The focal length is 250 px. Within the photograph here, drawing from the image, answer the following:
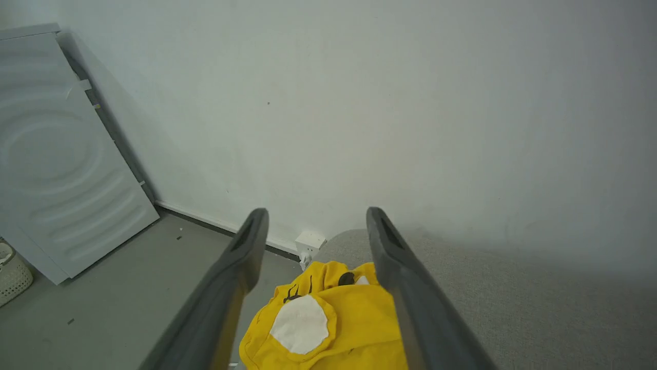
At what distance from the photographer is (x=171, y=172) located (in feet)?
3.46

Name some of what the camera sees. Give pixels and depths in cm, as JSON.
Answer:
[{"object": "garment", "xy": [354, 319], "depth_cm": 28.3}]

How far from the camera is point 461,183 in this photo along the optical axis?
0.46 m

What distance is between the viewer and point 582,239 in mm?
403

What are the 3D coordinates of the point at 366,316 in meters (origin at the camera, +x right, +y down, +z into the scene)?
(0.045, 0.155, 0.282)

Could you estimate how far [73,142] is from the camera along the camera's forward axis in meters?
0.91

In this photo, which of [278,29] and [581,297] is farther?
[278,29]

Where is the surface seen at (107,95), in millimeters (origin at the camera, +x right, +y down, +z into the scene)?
(-874, -334, 971)

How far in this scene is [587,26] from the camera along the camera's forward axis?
27.3 cm

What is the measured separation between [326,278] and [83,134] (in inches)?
45.69

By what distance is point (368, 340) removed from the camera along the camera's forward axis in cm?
26.3

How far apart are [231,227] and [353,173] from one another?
690 millimetres

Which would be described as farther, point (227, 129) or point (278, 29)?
point (227, 129)

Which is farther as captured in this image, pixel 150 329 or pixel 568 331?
pixel 150 329

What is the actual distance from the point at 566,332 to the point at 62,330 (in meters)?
1.34

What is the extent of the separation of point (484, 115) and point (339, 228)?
1.482ft

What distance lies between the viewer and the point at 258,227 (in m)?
0.09

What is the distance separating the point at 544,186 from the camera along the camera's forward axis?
392mm
